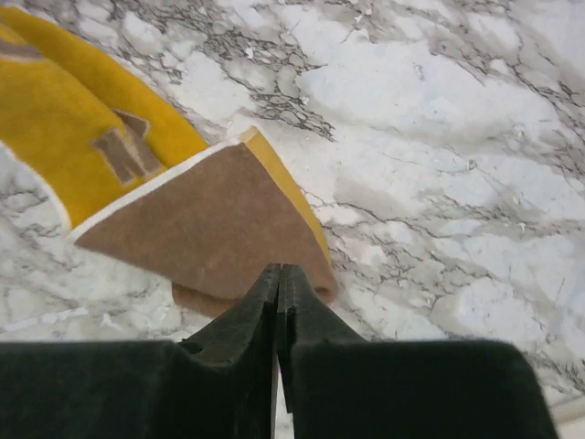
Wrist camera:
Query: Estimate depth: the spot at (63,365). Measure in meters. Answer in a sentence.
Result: The estimated depth of the spot at (63,365) from the camera is 0.033 meters.
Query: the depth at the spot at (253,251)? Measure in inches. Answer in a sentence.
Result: Looking through the camera, the spot at (253,251) is about 10.3 inches away.
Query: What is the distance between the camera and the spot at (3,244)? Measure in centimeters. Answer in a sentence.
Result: The camera is separated from the spot at (3,244) by 29.3 centimeters.
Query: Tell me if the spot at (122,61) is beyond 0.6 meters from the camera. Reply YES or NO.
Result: NO
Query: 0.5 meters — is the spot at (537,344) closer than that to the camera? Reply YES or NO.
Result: YES
